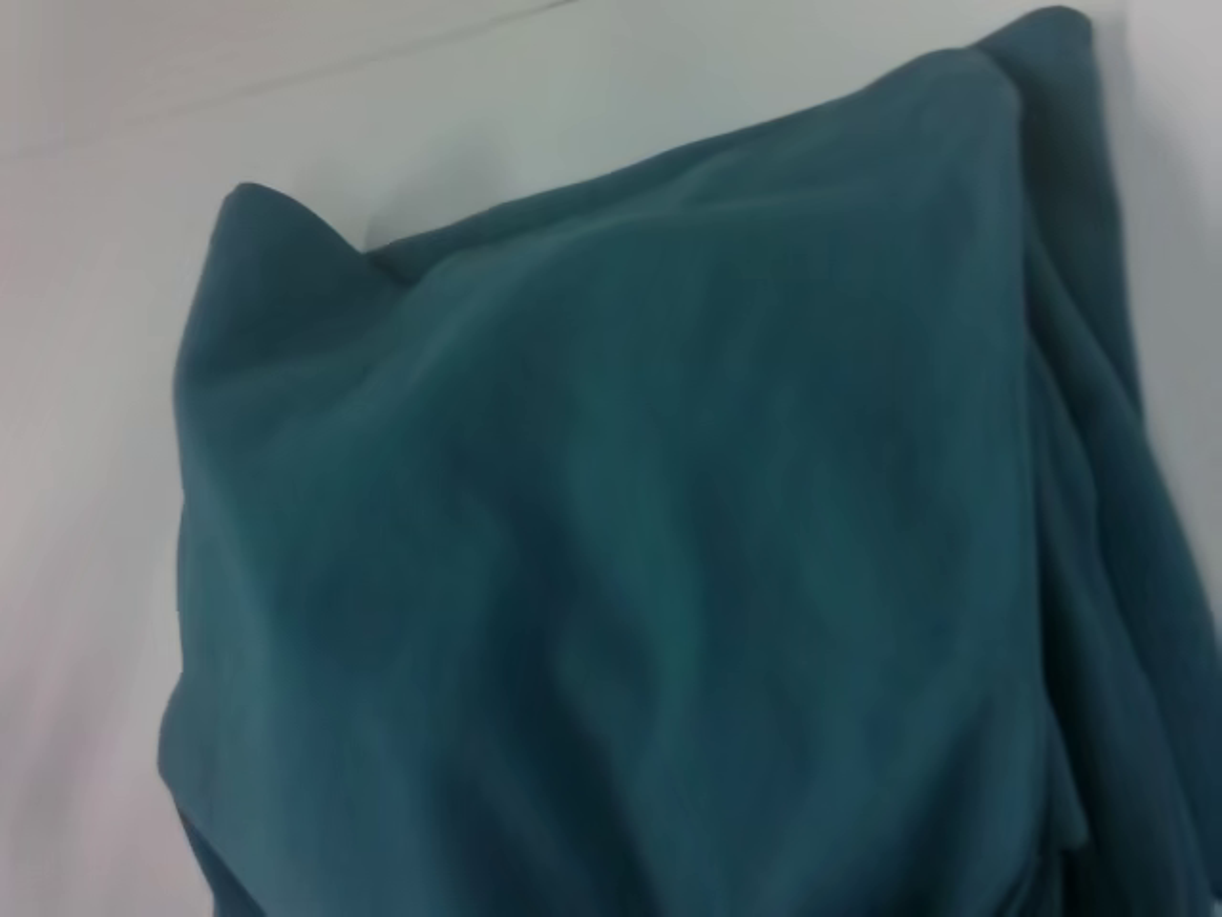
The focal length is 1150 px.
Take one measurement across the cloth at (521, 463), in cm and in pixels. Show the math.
Actual span ≈ 20.7 cm
Endpoints: (181, 464), (1151, 462)
Span in the image = √((1151 - 181)² + (464 - 462)²) = 970 px
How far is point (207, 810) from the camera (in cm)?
25.4
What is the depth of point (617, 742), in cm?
21.0
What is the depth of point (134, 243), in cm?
45.0
